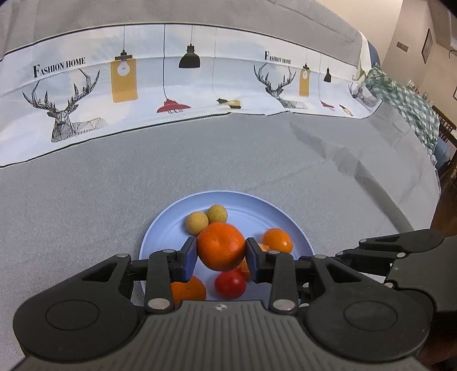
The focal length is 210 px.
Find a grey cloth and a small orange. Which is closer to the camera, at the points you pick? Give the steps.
Grey cloth: at (350, 179), depth: about 41.8 cm
Small orange: at (221, 249), depth: about 13.6 cm
Comparison: 13.6 < 41.8
Closer to the camera: small orange
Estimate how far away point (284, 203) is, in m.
0.326
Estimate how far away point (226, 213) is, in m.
0.262
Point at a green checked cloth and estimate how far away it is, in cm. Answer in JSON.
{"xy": [380, 80], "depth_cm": 82.0}
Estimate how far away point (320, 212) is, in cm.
32.9
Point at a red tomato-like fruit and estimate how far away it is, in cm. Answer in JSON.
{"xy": [229, 284], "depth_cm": 19.5}
